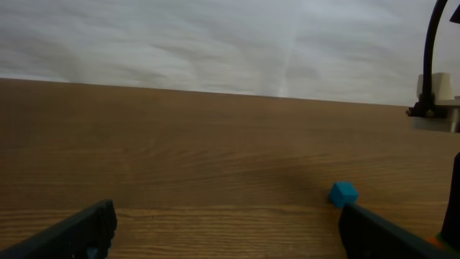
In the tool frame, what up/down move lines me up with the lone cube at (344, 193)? down by 158 mm
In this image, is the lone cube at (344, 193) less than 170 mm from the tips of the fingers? no
